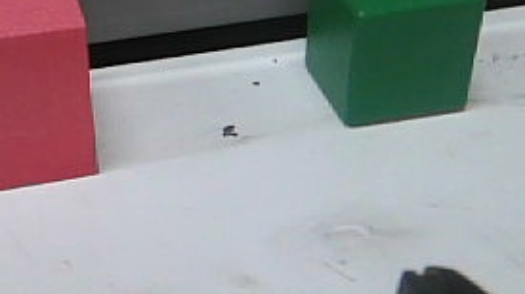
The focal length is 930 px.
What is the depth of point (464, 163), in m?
0.334
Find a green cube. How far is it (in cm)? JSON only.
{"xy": [394, 14], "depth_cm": 33.0}
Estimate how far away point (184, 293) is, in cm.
28.3
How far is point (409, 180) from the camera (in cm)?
32.6
